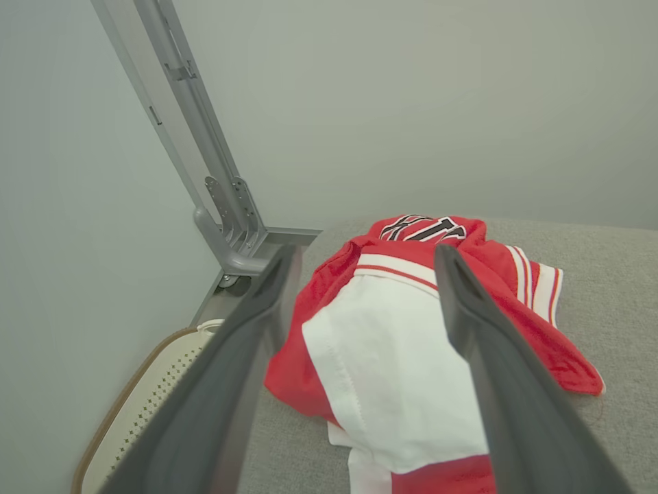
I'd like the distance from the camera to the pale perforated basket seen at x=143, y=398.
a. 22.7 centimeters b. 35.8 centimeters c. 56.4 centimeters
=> c. 56.4 centimeters
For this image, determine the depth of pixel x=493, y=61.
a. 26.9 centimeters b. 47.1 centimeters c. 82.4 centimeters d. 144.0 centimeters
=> b. 47.1 centimeters
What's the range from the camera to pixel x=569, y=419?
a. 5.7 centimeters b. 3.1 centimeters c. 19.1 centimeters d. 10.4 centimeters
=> a. 5.7 centimeters
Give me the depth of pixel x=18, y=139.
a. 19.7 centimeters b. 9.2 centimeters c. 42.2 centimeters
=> c. 42.2 centimeters
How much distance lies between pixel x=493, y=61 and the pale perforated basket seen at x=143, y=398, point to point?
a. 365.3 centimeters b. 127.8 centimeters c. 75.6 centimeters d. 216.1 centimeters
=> c. 75.6 centimeters
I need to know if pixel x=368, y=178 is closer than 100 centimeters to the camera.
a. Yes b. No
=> a. Yes
